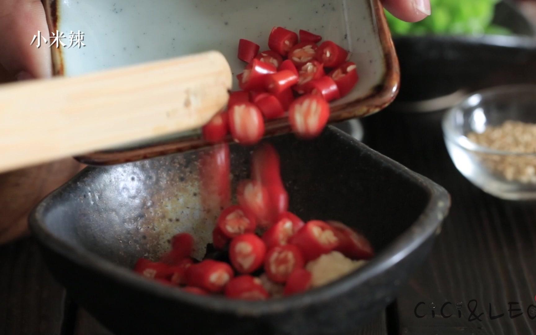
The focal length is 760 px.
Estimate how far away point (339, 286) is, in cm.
16.6
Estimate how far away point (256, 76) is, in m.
0.225
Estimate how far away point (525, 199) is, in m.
0.296
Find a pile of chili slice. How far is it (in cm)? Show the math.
Location: (255, 242)
Endpoints: (137, 272), (343, 224)
Size in the image = sqrt((343 - 137)**2 + (272 - 224)**2) = 212 px
Real size ~ 5.8 cm
Depth = focal length * real size / size in the image = 760 * 5.8 / 212 = 20.8 cm
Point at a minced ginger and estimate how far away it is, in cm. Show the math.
Location: (331, 268)
Endpoints: (311, 273), (365, 261)
Size in the image = sqrt((365 - 311)**2 + (273 - 261)**2) = 55 px
Real size ~ 1.4 cm
Depth = focal length * real size / size in the image = 760 * 1.4 / 55 = 19.3 cm
